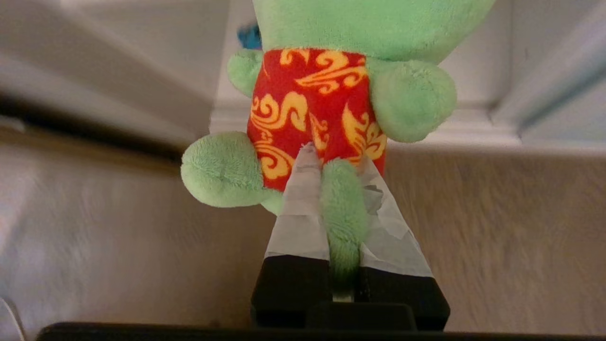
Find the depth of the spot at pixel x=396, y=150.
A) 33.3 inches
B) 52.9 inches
A) 33.3 inches
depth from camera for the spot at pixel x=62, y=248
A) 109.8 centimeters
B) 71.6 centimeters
A) 109.8 centimeters
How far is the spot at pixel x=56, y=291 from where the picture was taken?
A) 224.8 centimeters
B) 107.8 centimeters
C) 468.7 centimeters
B) 107.8 centimeters
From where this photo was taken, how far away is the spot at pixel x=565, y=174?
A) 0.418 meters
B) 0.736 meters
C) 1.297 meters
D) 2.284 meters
B) 0.736 meters
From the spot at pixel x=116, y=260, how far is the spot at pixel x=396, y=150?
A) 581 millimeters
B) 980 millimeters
B) 980 millimeters
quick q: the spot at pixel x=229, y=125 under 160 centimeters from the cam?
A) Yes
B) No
A) Yes
